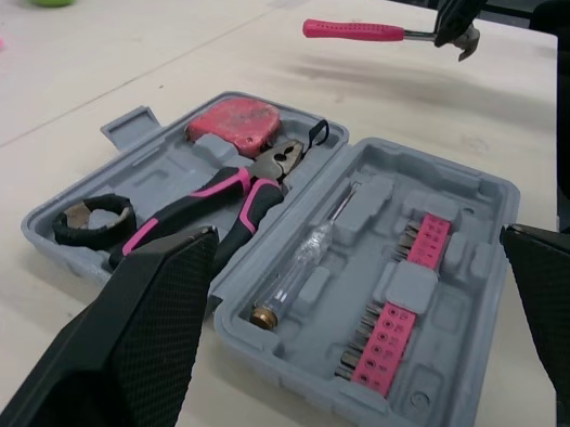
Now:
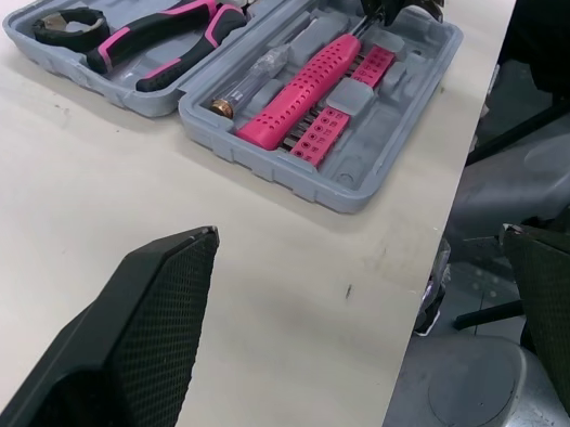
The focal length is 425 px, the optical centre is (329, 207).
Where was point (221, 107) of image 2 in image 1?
[264, 317]
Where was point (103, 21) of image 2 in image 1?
[129, 210]
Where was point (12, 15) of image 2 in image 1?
[32, 214]
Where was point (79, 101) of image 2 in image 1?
hidden
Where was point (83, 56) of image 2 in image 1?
[106, 256]
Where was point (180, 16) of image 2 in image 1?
[213, 197]
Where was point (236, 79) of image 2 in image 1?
[279, 274]
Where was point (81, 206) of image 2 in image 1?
out of view
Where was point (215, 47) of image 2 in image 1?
[252, 232]
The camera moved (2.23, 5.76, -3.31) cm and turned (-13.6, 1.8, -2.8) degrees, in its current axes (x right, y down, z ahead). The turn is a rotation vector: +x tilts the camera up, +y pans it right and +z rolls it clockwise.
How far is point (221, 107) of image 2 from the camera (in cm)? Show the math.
Match in image 1: (264, 317)
Lens distortion: small
Without the rotation = (264, 317) rotated by (13.6, -1.8, 2.8) degrees = (250, 211)
Parallax in y = 211 - 107 = 104 px
Pixels from centre = 211 - 207 = 4 px
Depth = (focal length * move down - pixels from centre * move ahead) / parallax = (425 * 5.76 - 4 * (-3.31)) / 104 = (2448 - (-13.24)) / 104 = 2461.24 / 104 = 23.7 cm
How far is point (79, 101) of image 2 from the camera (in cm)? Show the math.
Match in image 1: hidden, so can't triangulate
Depth ~ 24.6 cm
